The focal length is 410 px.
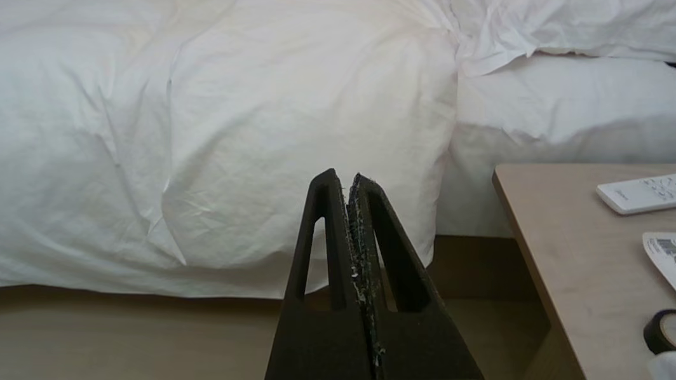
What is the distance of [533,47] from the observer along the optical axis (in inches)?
25.65

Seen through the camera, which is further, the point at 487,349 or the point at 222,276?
the point at 487,349

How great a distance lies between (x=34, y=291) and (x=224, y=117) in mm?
832

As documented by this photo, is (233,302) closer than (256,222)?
No

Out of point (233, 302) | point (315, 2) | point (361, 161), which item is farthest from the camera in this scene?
point (233, 302)

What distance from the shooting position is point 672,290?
0.43m

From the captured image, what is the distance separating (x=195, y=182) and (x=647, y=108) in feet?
2.09

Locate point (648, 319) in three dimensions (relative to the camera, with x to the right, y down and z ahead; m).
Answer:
(0.297, 0.125, 0.405)

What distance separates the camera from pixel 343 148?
526 mm

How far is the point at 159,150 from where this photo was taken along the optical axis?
0.64 meters

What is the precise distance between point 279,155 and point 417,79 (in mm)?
204

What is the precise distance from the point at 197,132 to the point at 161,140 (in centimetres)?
13.3

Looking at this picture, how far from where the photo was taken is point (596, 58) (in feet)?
2.24

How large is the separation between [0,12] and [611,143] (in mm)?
1183

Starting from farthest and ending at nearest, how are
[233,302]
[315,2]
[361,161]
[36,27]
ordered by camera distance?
[233,302] → [36,27] → [315,2] → [361,161]

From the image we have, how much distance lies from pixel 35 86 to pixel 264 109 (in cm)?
41.9

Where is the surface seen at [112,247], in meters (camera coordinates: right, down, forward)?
(-0.394, 0.100, 0.699)

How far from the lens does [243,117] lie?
0.53 meters

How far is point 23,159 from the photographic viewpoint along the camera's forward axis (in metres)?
0.65

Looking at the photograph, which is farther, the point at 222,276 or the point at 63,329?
the point at 63,329

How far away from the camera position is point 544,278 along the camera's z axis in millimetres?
444

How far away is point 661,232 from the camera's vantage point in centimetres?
47.0

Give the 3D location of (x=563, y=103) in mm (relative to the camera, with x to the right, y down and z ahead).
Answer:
(323, -124, 613)
